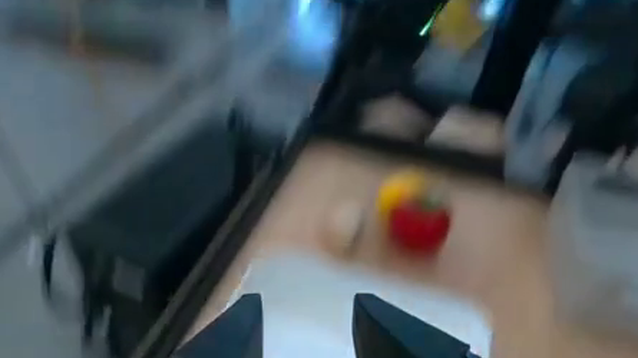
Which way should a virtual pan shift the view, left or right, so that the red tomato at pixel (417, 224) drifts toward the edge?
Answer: left
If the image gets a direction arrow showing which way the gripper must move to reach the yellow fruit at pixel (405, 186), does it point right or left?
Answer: right
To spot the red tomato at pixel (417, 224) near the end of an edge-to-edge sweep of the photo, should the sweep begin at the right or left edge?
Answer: left
